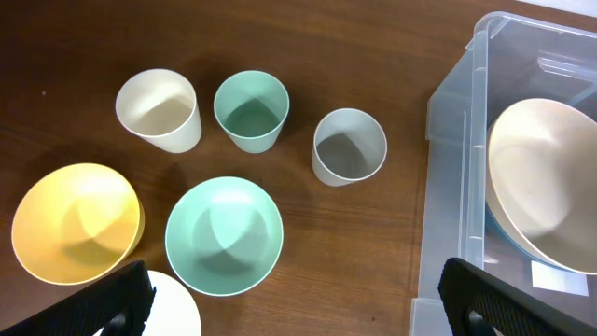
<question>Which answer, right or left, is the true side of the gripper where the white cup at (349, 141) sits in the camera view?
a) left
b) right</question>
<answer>b</answer>
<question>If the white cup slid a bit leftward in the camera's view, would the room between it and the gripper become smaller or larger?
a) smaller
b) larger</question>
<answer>a</answer>
